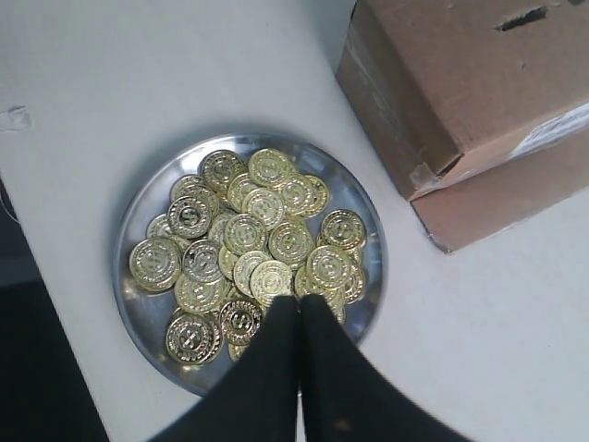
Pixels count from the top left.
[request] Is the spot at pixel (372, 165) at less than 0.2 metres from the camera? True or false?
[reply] false
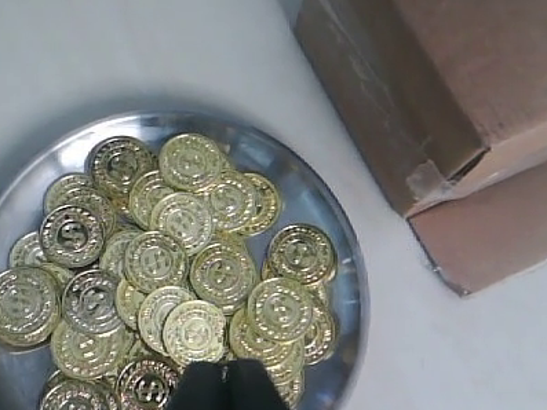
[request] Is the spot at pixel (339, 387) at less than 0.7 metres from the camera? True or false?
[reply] true
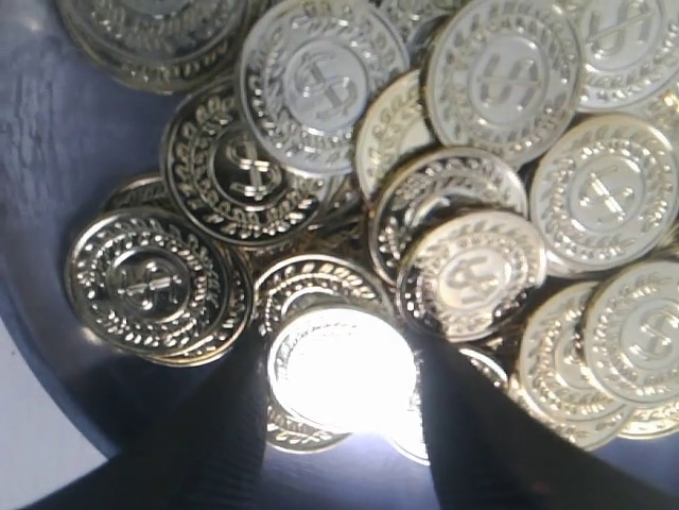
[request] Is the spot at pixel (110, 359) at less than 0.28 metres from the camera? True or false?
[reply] true
